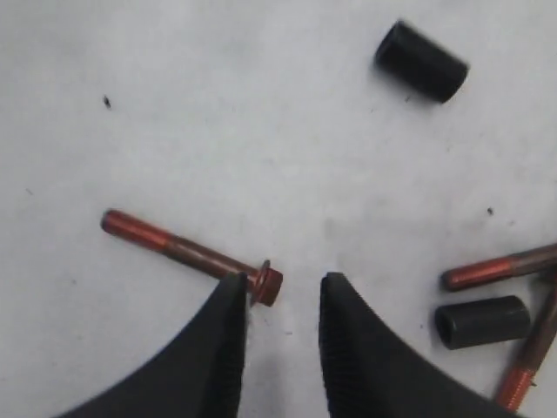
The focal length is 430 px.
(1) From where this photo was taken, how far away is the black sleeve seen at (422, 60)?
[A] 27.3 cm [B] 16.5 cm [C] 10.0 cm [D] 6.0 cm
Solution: [B] 16.5 cm
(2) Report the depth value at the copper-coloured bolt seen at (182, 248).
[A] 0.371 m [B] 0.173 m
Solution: [B] 0.173 m
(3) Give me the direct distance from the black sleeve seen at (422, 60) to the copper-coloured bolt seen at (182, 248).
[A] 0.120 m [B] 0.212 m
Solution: [A] 0.120 m
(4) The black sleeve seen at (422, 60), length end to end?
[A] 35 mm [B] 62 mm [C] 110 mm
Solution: [A] 35 mm
